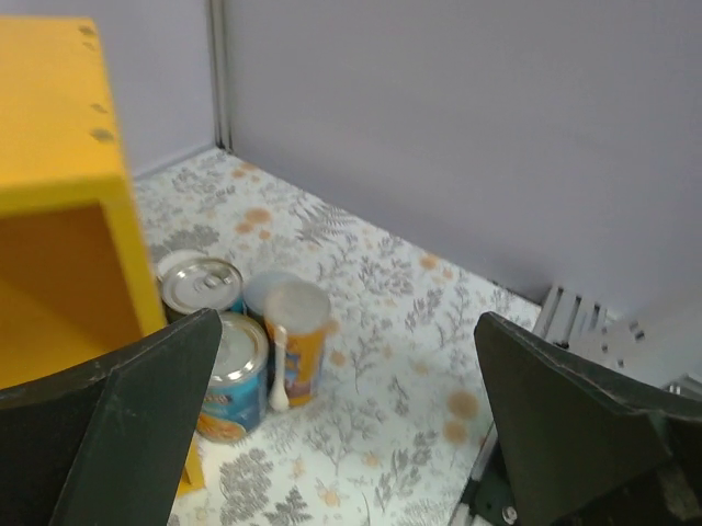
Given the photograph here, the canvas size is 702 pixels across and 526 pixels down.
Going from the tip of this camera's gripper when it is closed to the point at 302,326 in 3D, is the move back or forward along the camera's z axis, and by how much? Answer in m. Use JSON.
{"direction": "forward", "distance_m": 0.248}

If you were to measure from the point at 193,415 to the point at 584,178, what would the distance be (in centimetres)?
62.5

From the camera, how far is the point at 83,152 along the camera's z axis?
190 millimetres

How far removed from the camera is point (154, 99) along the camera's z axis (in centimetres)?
76.2

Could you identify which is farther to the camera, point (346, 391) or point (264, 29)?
point (264, 29)

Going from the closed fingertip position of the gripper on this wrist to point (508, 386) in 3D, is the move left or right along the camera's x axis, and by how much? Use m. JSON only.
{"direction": "right", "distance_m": 0.048}

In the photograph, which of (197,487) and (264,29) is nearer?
(197,487)

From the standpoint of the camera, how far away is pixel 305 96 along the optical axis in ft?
2.549

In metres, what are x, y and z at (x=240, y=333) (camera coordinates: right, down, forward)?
(-0.111, 0.064, 0.421)

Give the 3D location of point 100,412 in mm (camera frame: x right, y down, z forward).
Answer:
(-49, 28, 82)

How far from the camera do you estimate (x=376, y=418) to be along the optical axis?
0.490 metres

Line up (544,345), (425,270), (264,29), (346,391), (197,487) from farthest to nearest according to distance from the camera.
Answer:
1. (264,29)
2. (425,270)
3. (346,391)
4. (197,487)
5. (544,345)

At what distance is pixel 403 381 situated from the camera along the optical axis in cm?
53.1

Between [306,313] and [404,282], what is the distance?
11.27 inches

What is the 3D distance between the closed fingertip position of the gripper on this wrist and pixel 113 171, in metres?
0.122

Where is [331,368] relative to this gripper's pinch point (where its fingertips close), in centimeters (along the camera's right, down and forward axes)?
(-2.3, 10.5, 38.3)

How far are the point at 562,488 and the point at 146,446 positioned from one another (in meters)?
0.094

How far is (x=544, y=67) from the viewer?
1.818 feet

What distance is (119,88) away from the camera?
2.290 feet

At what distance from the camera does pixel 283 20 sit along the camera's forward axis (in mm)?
719

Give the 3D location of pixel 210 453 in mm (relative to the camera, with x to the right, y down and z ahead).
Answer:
(-147, 190, 437)

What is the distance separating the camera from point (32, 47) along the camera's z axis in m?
0.269

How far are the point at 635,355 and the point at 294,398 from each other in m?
0.328

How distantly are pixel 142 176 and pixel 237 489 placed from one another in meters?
0.603

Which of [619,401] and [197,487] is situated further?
[197,487]

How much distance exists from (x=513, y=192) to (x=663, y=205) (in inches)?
7.65

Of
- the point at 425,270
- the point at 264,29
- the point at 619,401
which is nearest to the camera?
the point at 619,401
